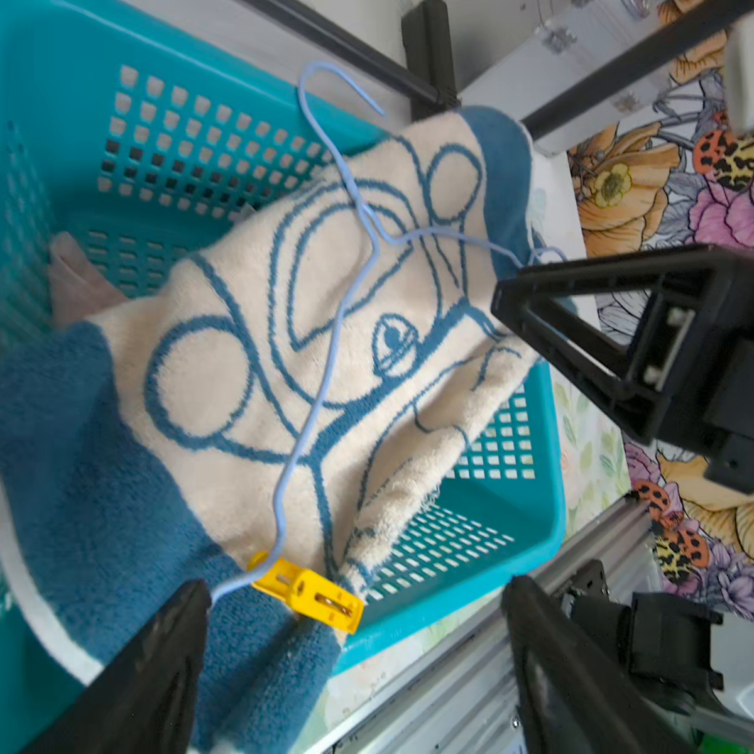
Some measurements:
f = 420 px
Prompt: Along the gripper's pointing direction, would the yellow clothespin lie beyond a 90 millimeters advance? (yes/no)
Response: No.

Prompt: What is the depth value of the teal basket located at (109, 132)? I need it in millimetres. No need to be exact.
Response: 205 millimeters.

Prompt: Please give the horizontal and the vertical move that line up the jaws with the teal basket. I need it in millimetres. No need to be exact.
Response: Left by 122 millimeters, then up by 90 millimeters.

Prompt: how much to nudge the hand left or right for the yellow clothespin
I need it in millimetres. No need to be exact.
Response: Left by 25 millimeters.

